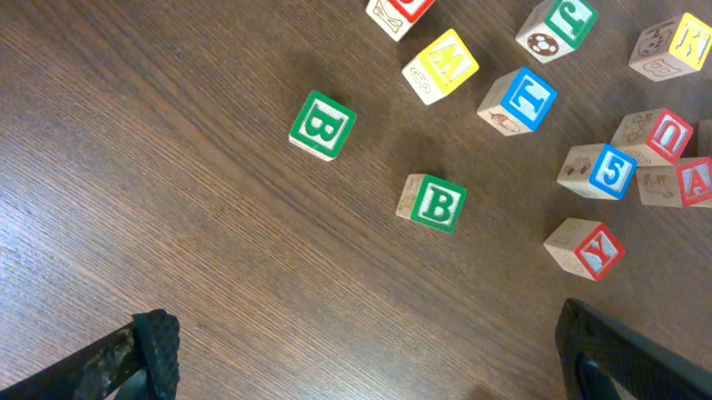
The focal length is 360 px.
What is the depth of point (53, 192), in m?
0.210
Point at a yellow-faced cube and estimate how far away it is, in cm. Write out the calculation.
Location: (673, 45)
Opposite edges: (662, 22), (680, 76)
Span in the image = √((680 − 662)² + (76 − 22)²) = 57 px
Real span ≈ 4.0 cm
Distance from the camera = focal length × real span ÷ span in the image = 360 × 4.0 ÷ 57 = 25.3 cm
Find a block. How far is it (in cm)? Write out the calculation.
Location: (443, 66)
Opposite edges: (414, 89), (466, 48)
Span in the image = √((466 − 414)² + (89 − 48)²) = 66 px
Real span ≈ 3.9 cm
Distance from the camera = focal length × real span ÷ span in the image = 360 × 3.9 ÷ 66 = 21.3 cm
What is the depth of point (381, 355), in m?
0.252
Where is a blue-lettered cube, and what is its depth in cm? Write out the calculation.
Location: (520, 99)
Opposite edges: (494, 84), (542, 121)
Span in the image = √((542 − 494)² + (121 − 84)²) = 61 px
Real span ≈ 3.9 cm
Distance from the camera = focal length × real span ÷ span in the image = 360 × 3.9 ÷ 61 = 23.0 cm
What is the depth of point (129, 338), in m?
0.076
